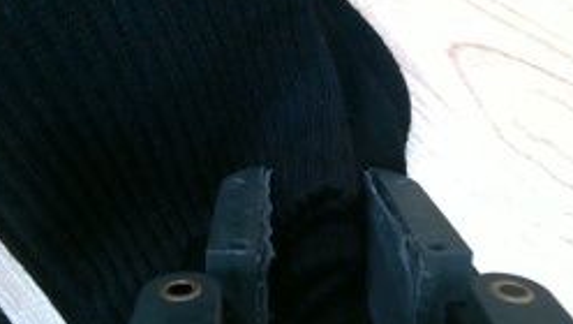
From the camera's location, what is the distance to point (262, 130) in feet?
0.33

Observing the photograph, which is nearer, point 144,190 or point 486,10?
point 144,190

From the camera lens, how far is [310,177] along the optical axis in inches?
3.71

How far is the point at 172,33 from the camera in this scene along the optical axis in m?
0.09

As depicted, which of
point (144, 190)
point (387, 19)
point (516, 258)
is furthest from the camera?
point (387, 19)

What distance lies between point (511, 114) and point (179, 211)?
0.08 metres

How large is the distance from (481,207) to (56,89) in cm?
9.5

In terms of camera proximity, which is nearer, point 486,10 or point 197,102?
point 197,102

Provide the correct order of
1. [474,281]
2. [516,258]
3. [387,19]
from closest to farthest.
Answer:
[474,281], [516,258], [387,19]

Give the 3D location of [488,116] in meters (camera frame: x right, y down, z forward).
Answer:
(0.049, -0.011, 0.125)

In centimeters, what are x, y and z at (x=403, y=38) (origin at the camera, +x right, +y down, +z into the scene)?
(3.0, -3.2, 13.4)

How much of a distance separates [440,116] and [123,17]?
0.08 meters

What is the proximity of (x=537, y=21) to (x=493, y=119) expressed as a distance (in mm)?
28

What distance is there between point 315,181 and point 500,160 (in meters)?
0.05

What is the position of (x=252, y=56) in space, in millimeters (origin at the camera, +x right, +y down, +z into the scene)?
(-6, -20, 97)

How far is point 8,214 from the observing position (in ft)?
0.25

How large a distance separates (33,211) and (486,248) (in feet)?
0.31

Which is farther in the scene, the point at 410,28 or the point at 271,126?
the point at 410,28

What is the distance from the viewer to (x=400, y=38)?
13.4 centimetres

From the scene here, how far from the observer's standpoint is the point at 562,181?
0.388 feet

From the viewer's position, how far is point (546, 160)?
12.0 centimetres

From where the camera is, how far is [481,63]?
129 millimetres

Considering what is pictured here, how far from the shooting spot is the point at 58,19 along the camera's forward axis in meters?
0.07
